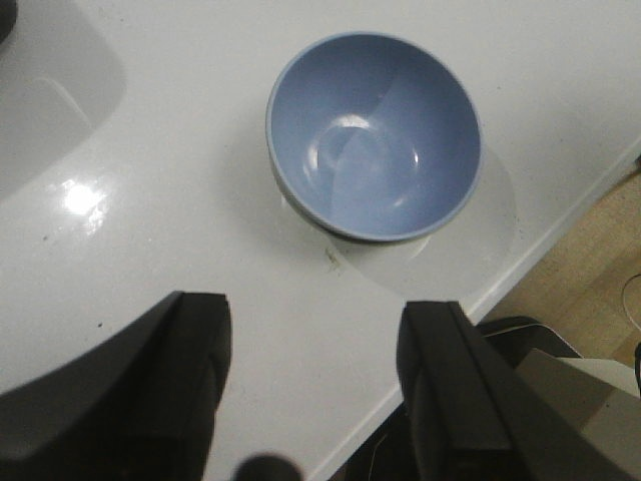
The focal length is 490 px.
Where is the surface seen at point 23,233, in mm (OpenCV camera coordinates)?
(-211, 11, 350)

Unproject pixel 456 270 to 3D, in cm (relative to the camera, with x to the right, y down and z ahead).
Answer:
(9.5, 3.6, 34.5)

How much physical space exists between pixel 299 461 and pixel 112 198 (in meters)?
0.221

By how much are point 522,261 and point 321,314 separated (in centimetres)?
14.7

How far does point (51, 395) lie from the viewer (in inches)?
2.89

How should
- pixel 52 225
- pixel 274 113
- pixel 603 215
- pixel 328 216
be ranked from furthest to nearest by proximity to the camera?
1. pixel 603 215
2. pixel 52 225
3. pixel 328 216
4. pixel 274 113

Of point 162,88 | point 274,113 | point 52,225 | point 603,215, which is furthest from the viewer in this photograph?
point 603,215

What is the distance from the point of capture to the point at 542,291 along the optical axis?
3.804 ft

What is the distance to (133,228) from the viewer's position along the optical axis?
13.85 inches

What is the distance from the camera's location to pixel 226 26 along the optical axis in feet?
1.303

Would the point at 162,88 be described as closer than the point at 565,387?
Yes

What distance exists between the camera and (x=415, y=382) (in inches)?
3.89

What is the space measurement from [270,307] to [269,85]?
17.1 cm

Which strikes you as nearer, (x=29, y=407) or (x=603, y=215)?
(x=29, y=407)

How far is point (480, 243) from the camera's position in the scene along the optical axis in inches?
13.81

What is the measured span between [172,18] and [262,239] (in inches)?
7.84

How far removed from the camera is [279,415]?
1.045ft

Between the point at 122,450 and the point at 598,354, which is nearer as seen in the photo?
the point at 122,450

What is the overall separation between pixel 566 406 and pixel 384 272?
54.4cm

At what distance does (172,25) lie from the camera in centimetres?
39.7

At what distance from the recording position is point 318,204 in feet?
1.055

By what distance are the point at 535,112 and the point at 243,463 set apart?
0.323m

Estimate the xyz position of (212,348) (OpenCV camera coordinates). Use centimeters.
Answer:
(-2.1, 2.5, 9.6)
